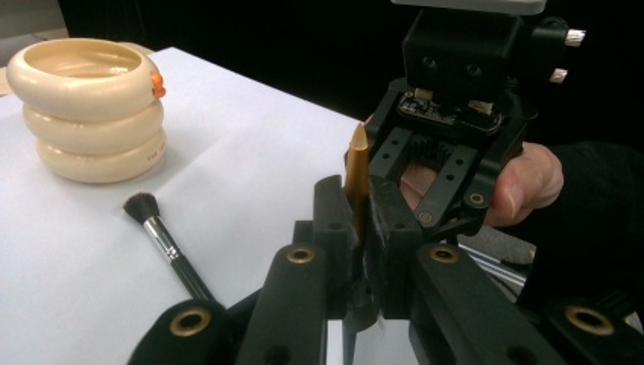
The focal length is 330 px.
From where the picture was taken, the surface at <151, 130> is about 29.8cm away.
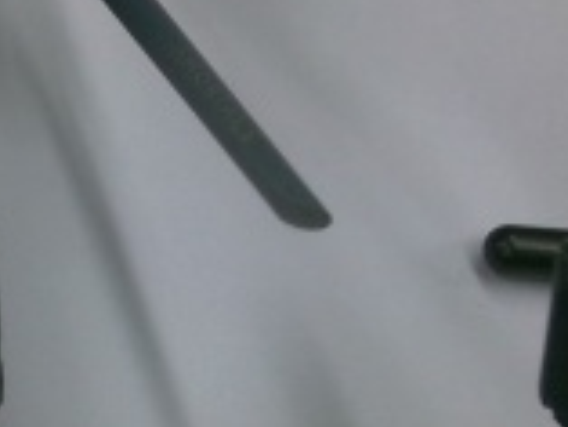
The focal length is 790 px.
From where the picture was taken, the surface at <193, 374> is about 17.7cm away.
